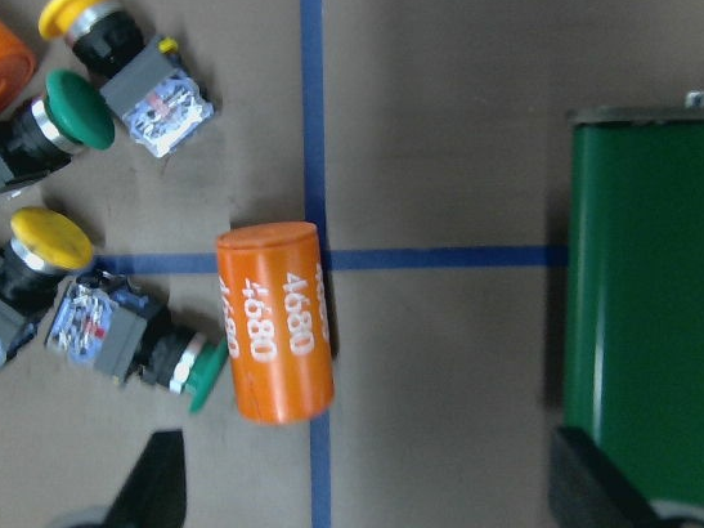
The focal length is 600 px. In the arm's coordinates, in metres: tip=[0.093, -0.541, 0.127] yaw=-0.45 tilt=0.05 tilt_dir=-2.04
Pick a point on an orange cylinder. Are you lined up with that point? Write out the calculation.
Orange cylinder: pixel (270, 271)
Where the gripper would land: (349, 296)
Error right in the picture ≈ -0.035 m
Error up in the picture ≈ 0.024 m
Picture right, in the arm's axes = (cos(yaw), sin(yaw)) = (cos(-0.45), sin(-0.45)) = (0.900, -0.435)
Picture up, in the arm's axes = (-sin(yaw), cos(yaw)) = (0.435, 0.900)
Move = error right × picture right + error up × picture up = -0.035 × (0.900, -0.435) + 0.024 × (0.435, 0.900) = (-0.021, 0.037) m
Goal = tip + move = (0.093, -0.541) + (-0.021, 0.037) = (0.072, -0.504) m
Distance to move = √((-0.021)² + 0.037²) = 0.043 m
Lined up (within 0.02 m)? 0.043 ≥ 0.02, so no
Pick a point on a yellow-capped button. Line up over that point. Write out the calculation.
Yellow-capped button: pixel (53, 237)
Where the gripper would land: (349, 296)
Error right in the picture ≈ -0.131 m
Error up in the picture ≈ 0.037 m
Picture right, in the arm's axes = (cos(yaw), sin(yaw)) = (cos(-0.45), sin(-0.45)) = (0.900, -0.435)
Picture up, in the arm's axes = (-sin(yaw), cos(yaw)) = (0.435, 0.900)
Move = error right × picture right + error up × picture up = -0.131 × (0.900, -0.435) + 0.037 × (0.435, 0.900) = (-0.102, 0.090) m
Goal = tip + move = (0.093, -0.541) + (-0.102, 0.090) = (-0.009, -0.451) m
Distance to move = √((-0.102)² + 0.090²) = 0.136 m
Lined up to begin with (within 0.02 m)? 0.136 ≥ 0.02, so no
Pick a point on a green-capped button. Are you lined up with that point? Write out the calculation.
Green-capped button: pixel (79, 110)
Where the gripper would land: (349, 296)
Error right in the picture ≈ -0.112 m
Error up in the picture ≈ 0.091 m
Picture right, in the arm's axes = (cos(yaw), sin(yaw)) = (cos(-0.45), sin(-0.45)) = (0.900, -0.435)
Picture up, in the arm's axes = (-sin(yaw), cos(yaw)) = (0.435, 0.900)
Move = error right × picture right + error up × picture up = -0.112 × (0.900, -0.435) + 0.091 × (0.435, 0.900) = (-0.061, 0.131) m
Goal = tip + move = (0.093, -0.541) + (-0.061, 0.131) = (0.032, -0.410) m
Distance to move = √((-0.061)² + 0.131²) = 0.145 m
Lined up (within 0.02 m)? 0.145 ≥ 0.02, so no
